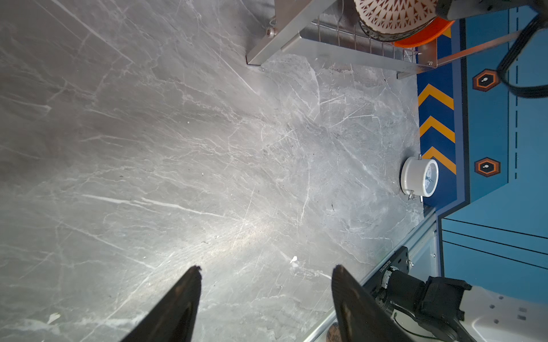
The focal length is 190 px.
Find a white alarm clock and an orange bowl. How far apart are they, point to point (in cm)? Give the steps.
White alarm clock: at (419, 177), depth ≈ 42.1 cm
Orange bowl: at (436, 27), depth ≈ 29.4 cm
Difference in the image plane ≈ 23.3 cm
Depth difference = 42.1 - 29.4 = 12.7 cm
Total distance = sqrt(difference in the image plane^2 + depth difference^2) = sqrt(23.3^2 + 12.7^2) = 26.5 cm
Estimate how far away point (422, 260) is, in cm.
54.8
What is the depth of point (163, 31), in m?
0.183
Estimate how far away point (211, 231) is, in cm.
21.5
